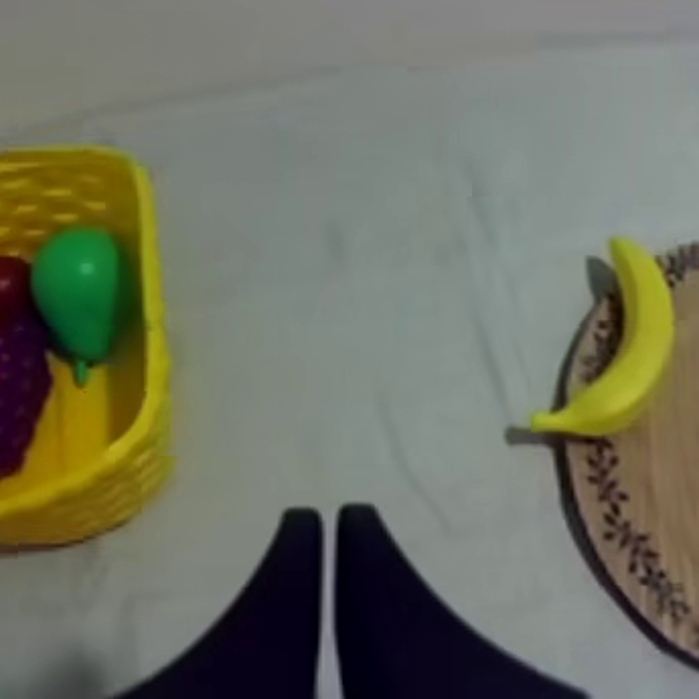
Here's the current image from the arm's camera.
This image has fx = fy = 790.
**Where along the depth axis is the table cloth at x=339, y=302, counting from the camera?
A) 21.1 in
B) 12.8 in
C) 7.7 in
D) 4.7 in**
A

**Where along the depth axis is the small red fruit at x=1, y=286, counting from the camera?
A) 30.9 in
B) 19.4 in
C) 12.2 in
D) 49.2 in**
B

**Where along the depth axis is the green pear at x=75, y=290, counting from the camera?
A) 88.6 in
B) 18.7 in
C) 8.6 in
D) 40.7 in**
B

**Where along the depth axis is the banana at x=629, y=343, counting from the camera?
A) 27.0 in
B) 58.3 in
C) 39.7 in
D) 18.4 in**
D

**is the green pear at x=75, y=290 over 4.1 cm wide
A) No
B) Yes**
B

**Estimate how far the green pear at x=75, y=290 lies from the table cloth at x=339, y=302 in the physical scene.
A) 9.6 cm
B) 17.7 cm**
B

